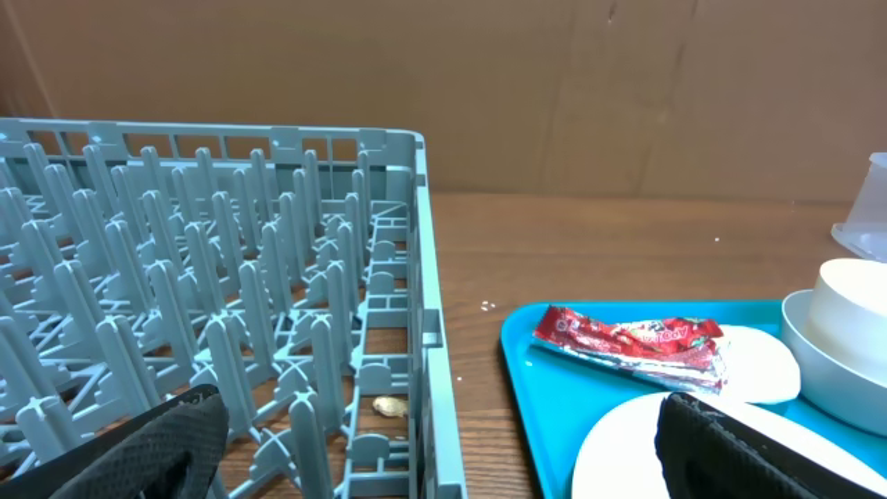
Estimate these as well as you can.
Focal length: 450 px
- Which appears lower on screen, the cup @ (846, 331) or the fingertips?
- The fingertips.
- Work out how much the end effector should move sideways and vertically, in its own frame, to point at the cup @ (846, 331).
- 25.3 centimetres right and 9.7 centimetres down.
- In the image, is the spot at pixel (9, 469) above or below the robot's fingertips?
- Below.
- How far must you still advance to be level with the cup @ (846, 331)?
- 15.9 centimetres.
